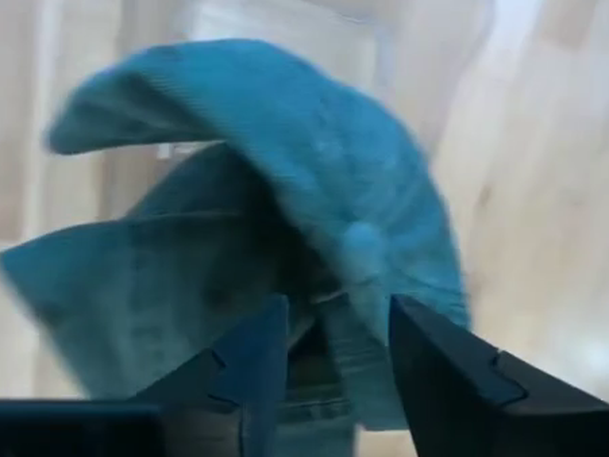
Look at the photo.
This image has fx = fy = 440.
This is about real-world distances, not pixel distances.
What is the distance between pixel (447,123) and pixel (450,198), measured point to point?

About 5.9 cm.

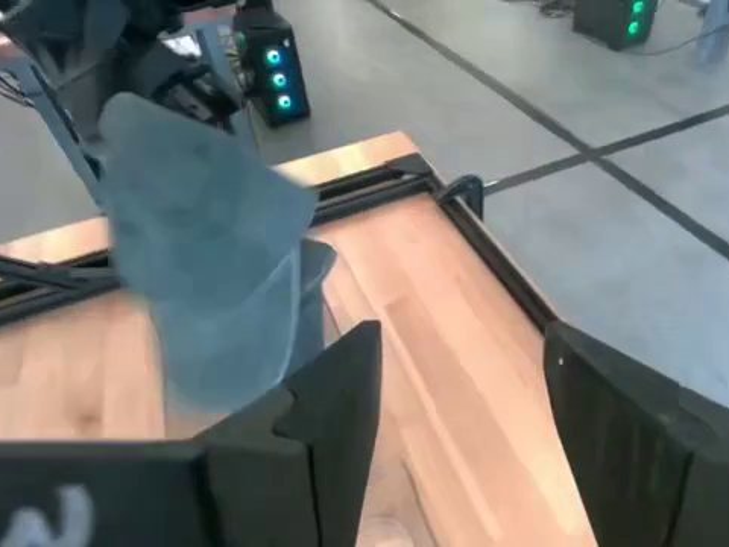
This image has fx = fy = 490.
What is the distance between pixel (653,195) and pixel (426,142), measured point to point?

About 111.1 cm.

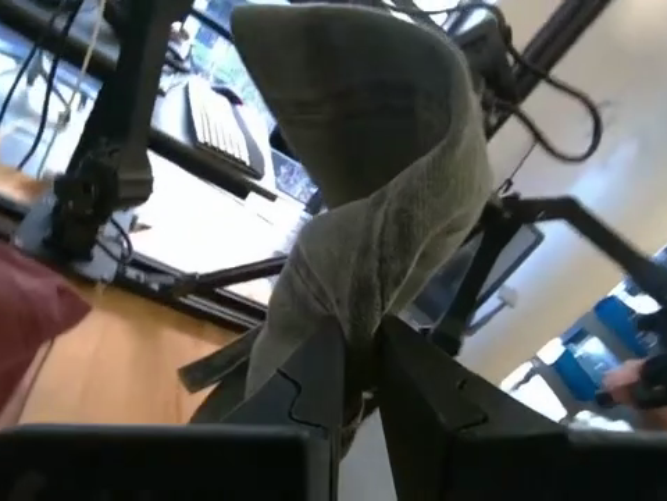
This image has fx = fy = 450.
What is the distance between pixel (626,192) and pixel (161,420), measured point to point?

About 292.2 cm.

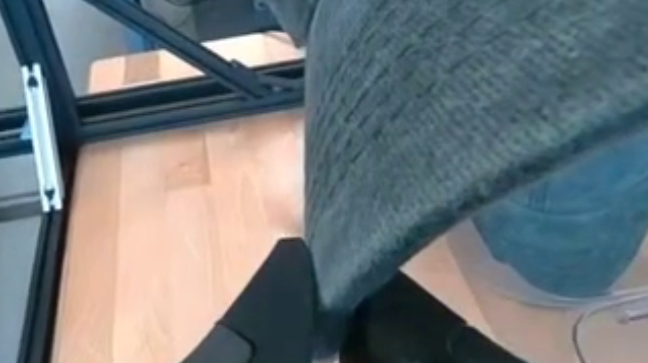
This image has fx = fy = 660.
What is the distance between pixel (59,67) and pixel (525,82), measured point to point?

About 70.8 cm.

